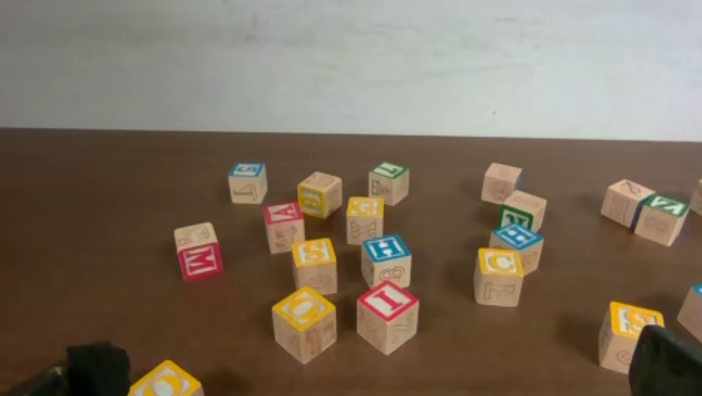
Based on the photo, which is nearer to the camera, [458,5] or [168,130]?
[458,5]

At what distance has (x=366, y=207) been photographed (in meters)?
0.413

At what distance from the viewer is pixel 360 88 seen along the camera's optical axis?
0.602 m

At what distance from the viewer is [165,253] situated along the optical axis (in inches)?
16.19

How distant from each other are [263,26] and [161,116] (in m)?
0.188

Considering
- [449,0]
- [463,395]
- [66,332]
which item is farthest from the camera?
[449,0]

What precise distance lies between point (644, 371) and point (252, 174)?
41.7cm

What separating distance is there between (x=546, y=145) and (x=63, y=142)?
2.003 ft

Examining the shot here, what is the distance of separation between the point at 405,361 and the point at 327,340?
52 mm

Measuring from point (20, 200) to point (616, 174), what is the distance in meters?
0.632

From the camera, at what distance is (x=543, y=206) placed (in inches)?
16.39

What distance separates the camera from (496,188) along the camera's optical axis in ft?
1.528

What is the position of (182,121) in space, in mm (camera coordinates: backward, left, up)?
(-642, 222, 101)

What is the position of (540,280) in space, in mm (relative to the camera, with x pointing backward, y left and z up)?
(-377, -150, -65)

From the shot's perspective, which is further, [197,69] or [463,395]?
[197,69]

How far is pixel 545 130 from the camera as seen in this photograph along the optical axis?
614 mm

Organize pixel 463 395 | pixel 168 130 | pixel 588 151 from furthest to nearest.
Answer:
pixel 168 130, pixel 588 151, pixel 463 395

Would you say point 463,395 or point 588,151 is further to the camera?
point 588,151

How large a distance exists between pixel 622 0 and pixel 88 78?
0.651 m

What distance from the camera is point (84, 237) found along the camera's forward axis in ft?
1.428

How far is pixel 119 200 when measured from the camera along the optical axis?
0.490 meters

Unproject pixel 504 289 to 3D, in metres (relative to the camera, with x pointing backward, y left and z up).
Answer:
(-0.343, -0.110, -0.065)

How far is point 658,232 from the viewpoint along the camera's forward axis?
41.4 cm
